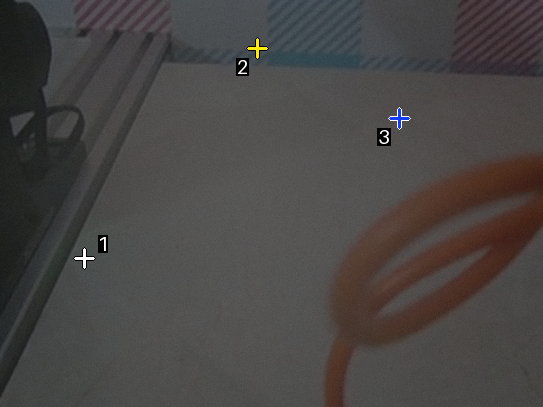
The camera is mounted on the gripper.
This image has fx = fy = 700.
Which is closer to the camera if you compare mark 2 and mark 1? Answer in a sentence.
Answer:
Looking at mark 2 and mark 1, the camera sits closer to mark 1.
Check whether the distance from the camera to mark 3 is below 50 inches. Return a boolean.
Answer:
true
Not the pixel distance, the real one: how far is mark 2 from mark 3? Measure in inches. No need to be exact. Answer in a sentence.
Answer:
distance from mark 2 to mark 3 is roughly 8 inches
